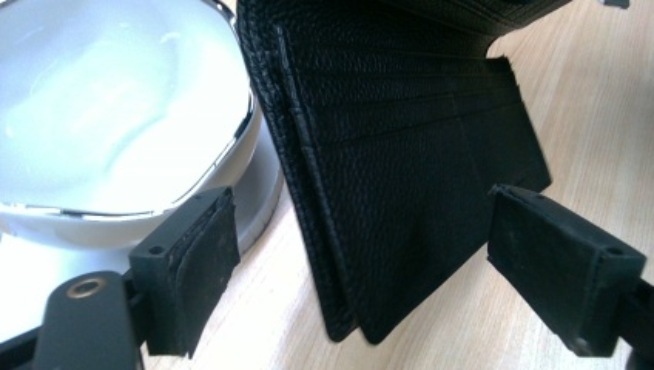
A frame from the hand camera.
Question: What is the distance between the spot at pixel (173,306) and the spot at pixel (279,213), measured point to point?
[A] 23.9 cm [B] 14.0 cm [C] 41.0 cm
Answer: B

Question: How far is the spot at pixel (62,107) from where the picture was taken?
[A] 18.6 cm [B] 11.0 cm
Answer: A

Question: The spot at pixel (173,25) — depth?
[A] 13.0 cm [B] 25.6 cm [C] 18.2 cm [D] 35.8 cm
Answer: C

